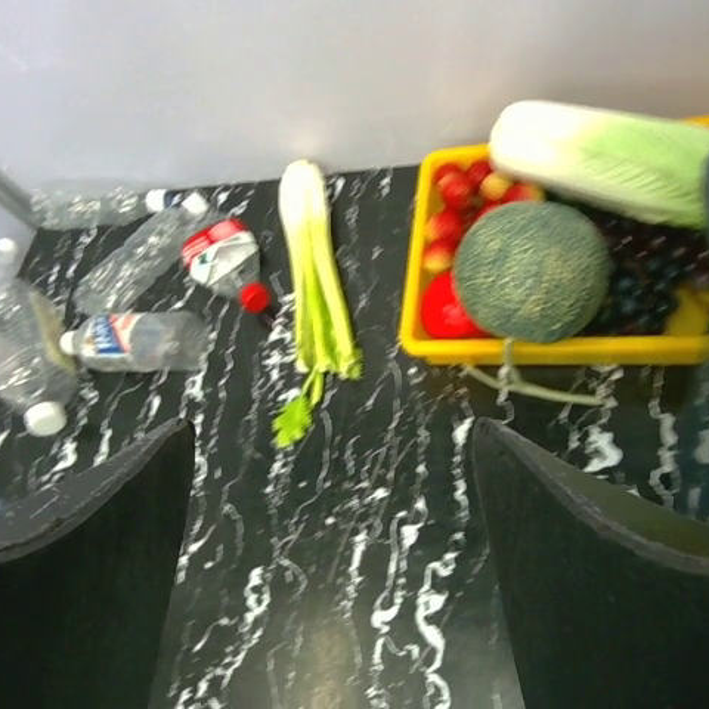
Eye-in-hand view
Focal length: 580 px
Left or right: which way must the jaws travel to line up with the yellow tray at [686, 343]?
Pretty sure it's right.

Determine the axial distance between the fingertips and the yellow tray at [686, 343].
0.232 m in the pointing direction.

